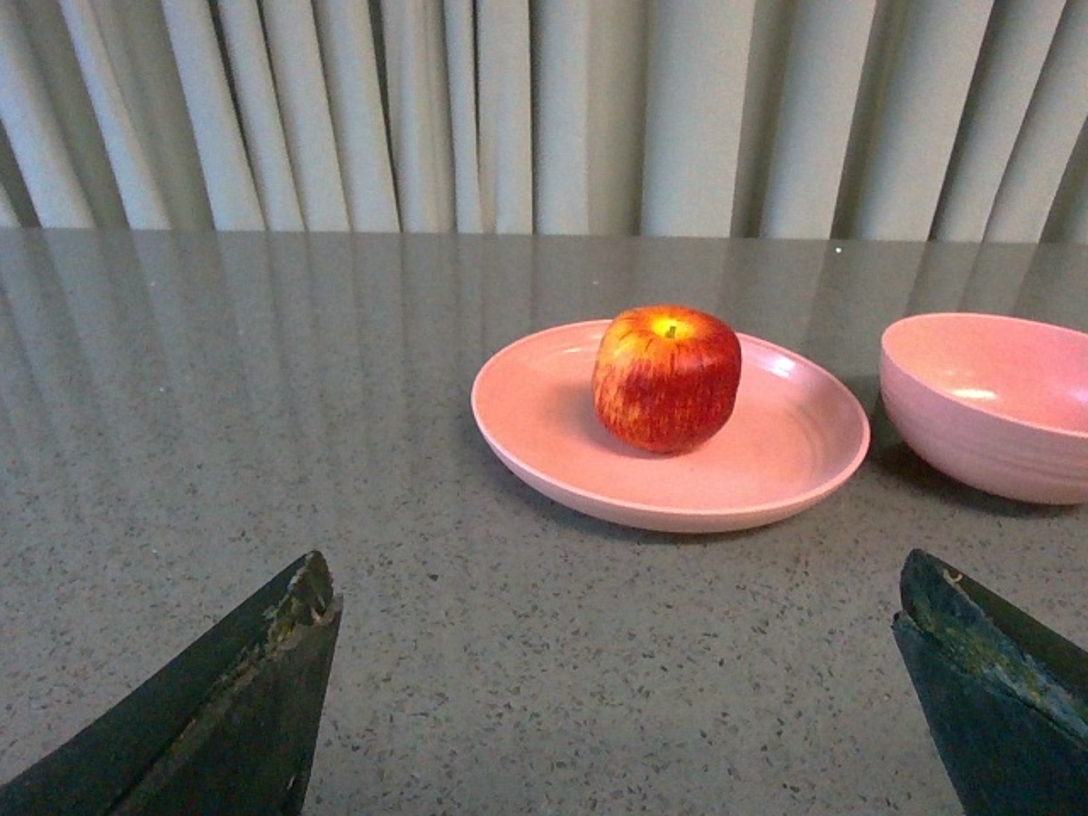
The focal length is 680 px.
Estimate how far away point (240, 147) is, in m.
0.67
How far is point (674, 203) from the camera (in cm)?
71.0
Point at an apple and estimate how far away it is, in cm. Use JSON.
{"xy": [667, 378], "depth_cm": 29.9}
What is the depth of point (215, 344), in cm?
46.1
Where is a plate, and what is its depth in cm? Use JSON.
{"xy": [791, 451], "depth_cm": 33.7}
